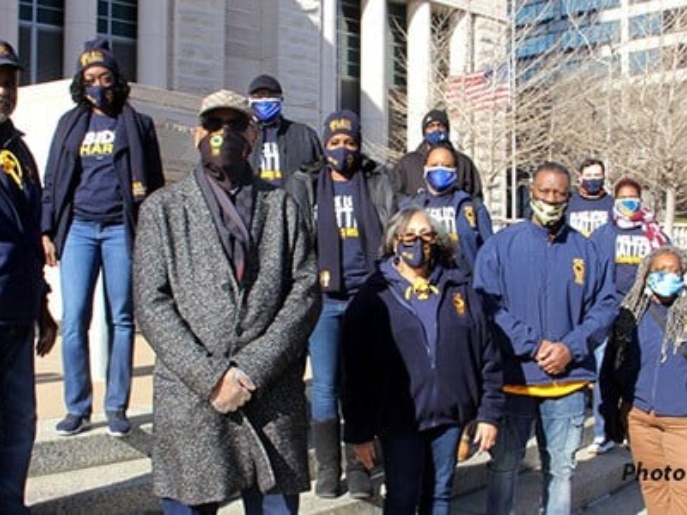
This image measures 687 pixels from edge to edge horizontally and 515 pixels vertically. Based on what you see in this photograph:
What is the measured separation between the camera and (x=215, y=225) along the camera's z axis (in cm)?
354

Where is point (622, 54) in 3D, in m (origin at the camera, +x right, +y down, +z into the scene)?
(10.28, -7.50, 32.85)

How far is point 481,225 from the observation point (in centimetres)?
610

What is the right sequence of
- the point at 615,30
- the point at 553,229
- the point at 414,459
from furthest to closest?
the point at 615,30 > the point at 553,229 > the point at 414,459

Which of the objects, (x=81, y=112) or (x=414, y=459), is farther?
(x=81, y=112)

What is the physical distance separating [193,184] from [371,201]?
1850 mm

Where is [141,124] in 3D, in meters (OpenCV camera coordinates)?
(-1.14, -0.75, 5.16)

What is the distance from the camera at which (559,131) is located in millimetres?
29865

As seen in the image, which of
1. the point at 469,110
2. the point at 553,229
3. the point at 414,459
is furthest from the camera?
the point at 469,110

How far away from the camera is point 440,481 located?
4.34m

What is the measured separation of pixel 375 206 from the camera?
533 cm

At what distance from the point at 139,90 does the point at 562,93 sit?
22.8 meters

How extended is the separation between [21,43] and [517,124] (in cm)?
1386

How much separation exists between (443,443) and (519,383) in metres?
0.74

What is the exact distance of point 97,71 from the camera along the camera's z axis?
16.5 ft

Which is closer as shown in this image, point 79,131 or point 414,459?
point 414,459

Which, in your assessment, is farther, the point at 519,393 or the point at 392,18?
the point at 392,18

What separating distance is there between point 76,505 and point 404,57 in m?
31.6

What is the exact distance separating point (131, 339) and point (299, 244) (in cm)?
169

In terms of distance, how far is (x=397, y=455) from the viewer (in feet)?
13.9

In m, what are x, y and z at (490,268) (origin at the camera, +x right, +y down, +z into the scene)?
(0.82, 0.06, 4.98)

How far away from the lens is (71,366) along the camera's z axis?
4.85 metres

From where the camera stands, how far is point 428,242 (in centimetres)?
434
